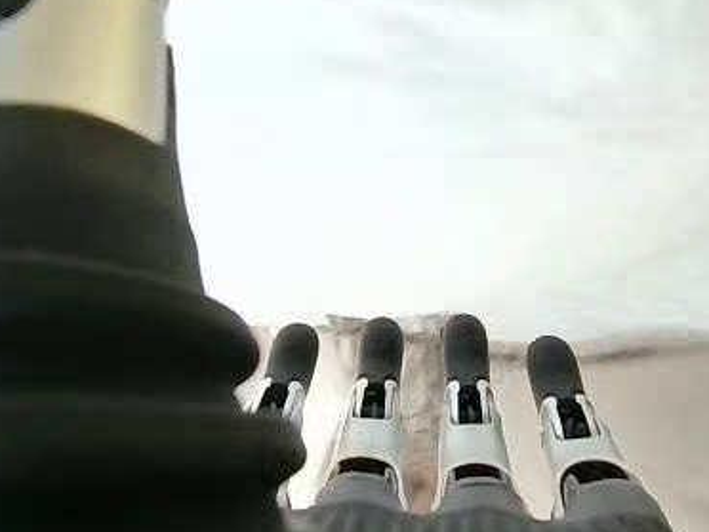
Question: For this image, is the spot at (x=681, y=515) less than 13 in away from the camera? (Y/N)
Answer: N

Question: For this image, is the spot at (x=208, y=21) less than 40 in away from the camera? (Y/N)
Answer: Y

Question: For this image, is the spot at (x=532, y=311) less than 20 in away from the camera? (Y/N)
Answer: N

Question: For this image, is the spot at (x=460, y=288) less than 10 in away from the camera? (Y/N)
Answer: N

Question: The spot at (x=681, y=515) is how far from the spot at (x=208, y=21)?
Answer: 23.9 in

